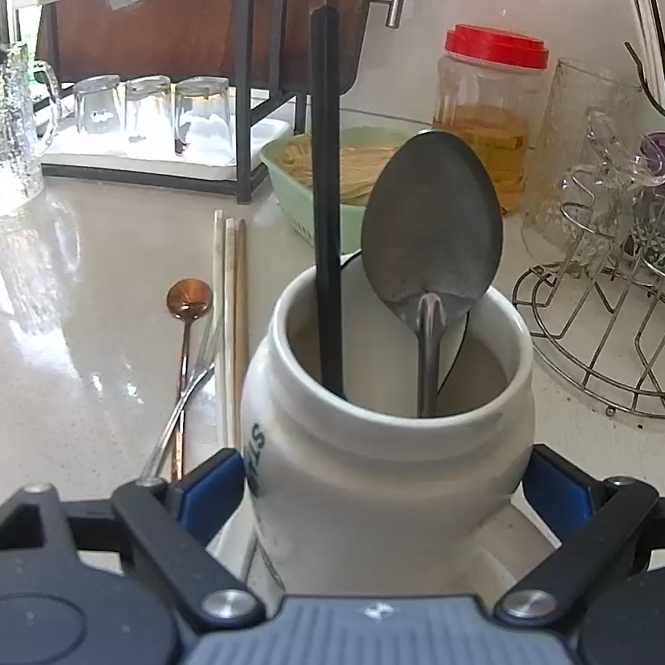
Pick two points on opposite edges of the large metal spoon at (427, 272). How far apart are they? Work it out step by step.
Real span ≈ 2.8 cm
Endpoints: (361, 243), (482, 296)
Span in the image = √((482 - 361)² + (296 - 243)²) = 132 px
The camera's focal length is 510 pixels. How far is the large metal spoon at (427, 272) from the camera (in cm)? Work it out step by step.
Depth = focal length × real span / span in the image = 510 × 2.8 / 132 = 10.8 cm
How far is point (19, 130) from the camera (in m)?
0.372
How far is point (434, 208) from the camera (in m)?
0.103
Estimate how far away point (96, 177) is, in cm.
44.1
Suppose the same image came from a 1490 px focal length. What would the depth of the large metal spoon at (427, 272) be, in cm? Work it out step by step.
Depth = focal length × real span / span in the image = 1490 × 2.8 / 132 = 31.6 cm
